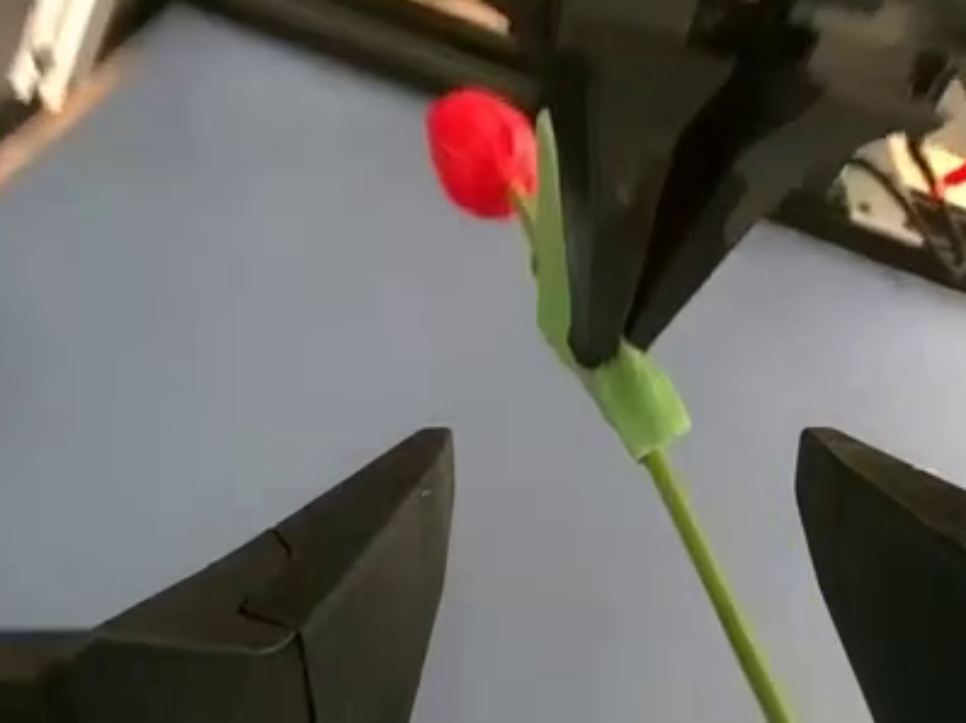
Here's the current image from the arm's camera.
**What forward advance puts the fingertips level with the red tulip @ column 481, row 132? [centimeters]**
Around 8.1 centimeters.

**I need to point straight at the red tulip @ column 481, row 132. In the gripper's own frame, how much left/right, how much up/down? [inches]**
1.2 inches left; 1.4 inches up.

